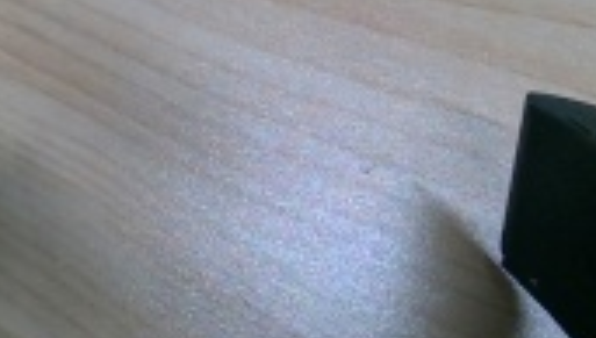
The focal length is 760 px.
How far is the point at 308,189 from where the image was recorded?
0.366 feet

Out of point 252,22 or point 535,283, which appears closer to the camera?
point 535,283

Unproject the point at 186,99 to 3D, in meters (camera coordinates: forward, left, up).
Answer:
(0.113, 0.017, 0.011)

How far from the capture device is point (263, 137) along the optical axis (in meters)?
0.113

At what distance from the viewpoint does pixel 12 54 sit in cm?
11.0

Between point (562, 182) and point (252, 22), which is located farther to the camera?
point (252, 22)

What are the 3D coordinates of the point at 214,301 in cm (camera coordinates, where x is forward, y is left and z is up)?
(10.2, 1.1, -1.7)

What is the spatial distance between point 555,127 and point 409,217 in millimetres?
31

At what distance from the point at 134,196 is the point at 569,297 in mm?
55

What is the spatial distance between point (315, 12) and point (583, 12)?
4.6 centimetres

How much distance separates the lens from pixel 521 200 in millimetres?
95

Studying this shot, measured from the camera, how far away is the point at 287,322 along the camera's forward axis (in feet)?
0.339

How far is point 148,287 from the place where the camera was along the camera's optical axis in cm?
10.1

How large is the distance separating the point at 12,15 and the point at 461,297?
78mm

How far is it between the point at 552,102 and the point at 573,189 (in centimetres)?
1.1

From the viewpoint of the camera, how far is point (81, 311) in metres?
0.098

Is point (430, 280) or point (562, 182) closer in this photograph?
point (562, 182)

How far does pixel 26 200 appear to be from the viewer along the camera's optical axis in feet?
0.335

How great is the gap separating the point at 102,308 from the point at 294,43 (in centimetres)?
5.1

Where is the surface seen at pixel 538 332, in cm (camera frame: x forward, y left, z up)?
(11.0, -3.1, -2.1)

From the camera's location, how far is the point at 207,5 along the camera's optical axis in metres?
0.121
